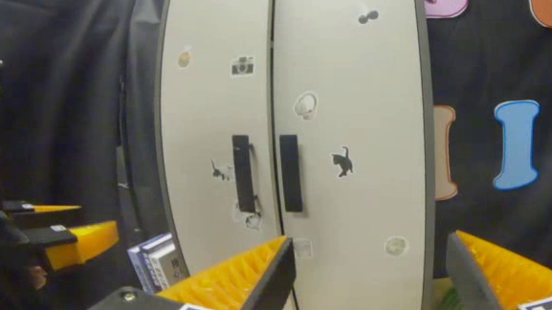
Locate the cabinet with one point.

(298, 134)

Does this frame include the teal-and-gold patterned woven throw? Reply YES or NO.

NO

